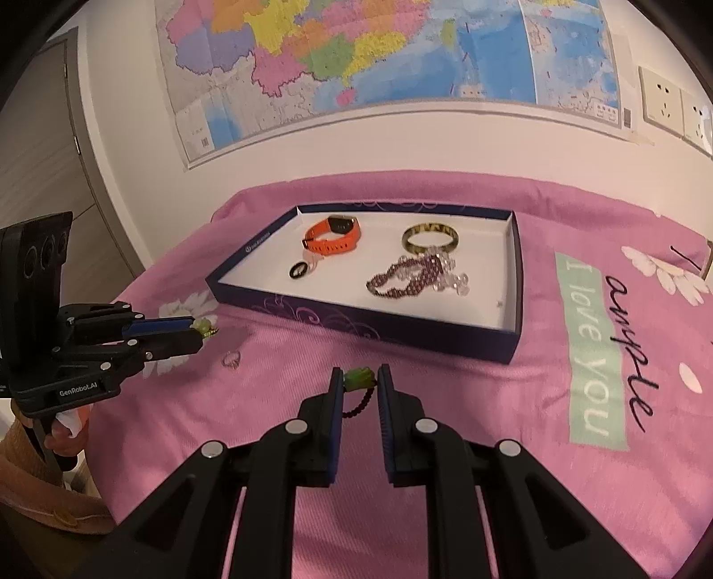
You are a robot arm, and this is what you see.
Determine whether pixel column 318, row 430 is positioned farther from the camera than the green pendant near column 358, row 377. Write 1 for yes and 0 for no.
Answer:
0
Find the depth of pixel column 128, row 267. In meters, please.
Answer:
0.993 m
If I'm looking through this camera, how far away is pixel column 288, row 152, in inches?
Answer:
17.4 in
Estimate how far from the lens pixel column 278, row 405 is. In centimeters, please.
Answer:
17.3 cm
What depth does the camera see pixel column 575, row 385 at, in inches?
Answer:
5.2 in
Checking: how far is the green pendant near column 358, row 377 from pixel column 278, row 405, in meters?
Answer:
0.081 m
